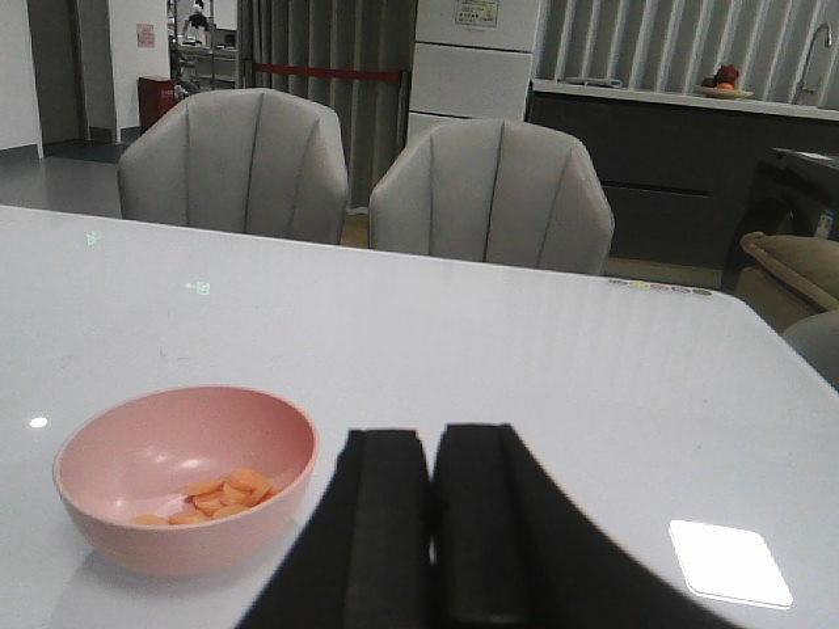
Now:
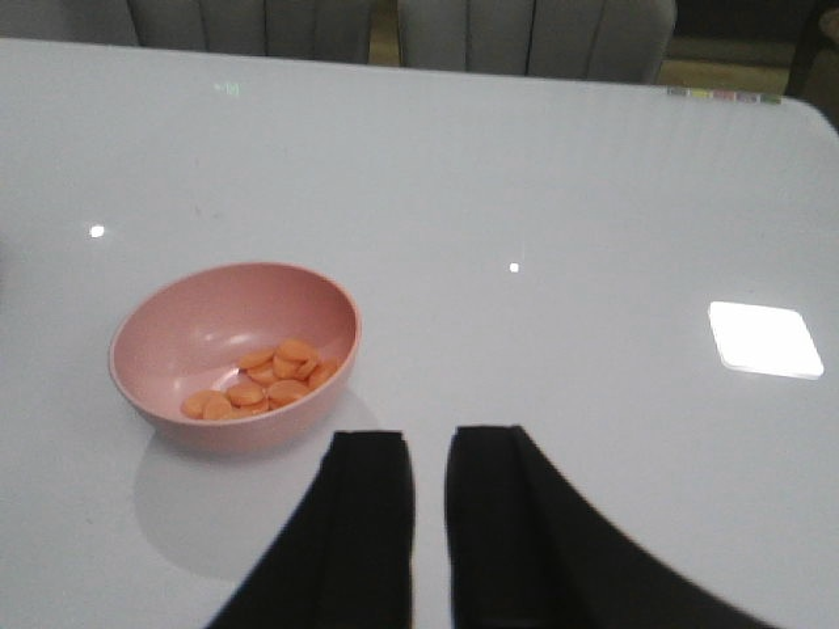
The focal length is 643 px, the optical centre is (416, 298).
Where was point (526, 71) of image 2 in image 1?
[484, 262]
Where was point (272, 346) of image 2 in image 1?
[222, 474]
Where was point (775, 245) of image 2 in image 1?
[718, 410]
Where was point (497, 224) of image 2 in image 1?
[456, 378]
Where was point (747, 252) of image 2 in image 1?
[693, 414]
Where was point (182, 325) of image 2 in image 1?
[133, 444]
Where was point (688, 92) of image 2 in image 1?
[628, 282]
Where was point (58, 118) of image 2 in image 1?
[35, 269]
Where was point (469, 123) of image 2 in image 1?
[431, 294]
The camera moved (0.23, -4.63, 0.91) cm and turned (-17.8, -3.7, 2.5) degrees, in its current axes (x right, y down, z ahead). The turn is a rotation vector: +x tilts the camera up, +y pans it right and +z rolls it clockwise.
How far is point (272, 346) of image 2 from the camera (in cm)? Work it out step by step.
Match in image 1: (222, 474)
Lens distortion: small
With the camera's turn undone = (222, 474) rotated by (17.8, 3.7, -2.5) degrees = (276, 276)
Parallax in y = 276 - 346 = -70 px
Pixels from centre = 276 - 298 = -22 px
Depth = (focal length * move down - pixels from centre * move ahead) / parallax = (643 * (-4.63) - (-22) * 0.91) / (-70) = (-2977.09 - (-20.02)) / (-70) = -2957.07 / (-70) = 42.2 cm
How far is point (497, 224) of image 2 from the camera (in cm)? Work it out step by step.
Match in image 1: (456, 378)
Lens distortion: small
With the camera's turn undone = (456, 378) rotated by (17.8, 3.7, -2.5) degrees = (498, 173)
Parallax in y = 173 - 224 = -51 px
Pixels from centre = 173 - 298 = -125 px
Depth = (focal length * move down - pixels from centre * move ahead) / parallax = (643 * (-4.63) - (-125) * 0.91) / (-51) = (-2977.09 - (-113.75)) / (-51) = -2863.34 / (-51) = 56.1 cm
